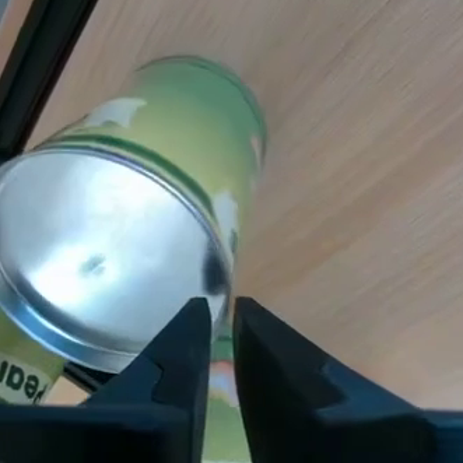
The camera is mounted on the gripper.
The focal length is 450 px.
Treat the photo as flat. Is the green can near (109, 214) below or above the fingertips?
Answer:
Above.
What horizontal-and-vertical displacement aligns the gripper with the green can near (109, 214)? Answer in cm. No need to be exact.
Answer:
Left 3cm / up 2cm.
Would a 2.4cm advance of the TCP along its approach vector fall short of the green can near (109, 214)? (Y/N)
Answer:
N.
